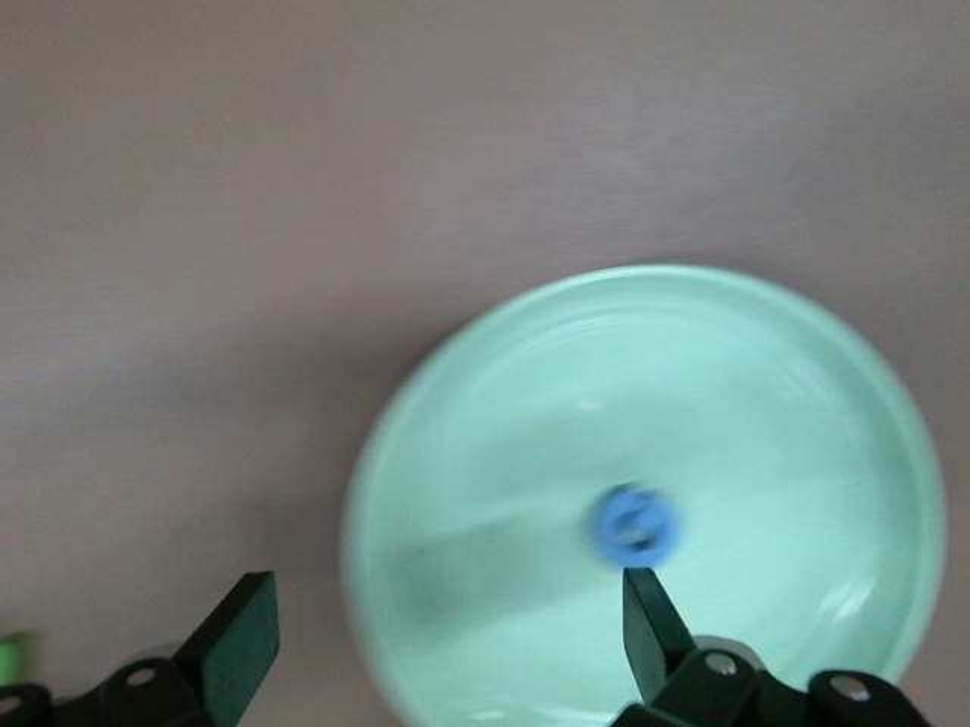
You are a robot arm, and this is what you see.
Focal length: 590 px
- How far sideways, vertically and forward or back is the green plate @ (705, 386) from the tool tip?
- right: 8.9 cm / up: 4.7 cm / forward: 5.1 cm
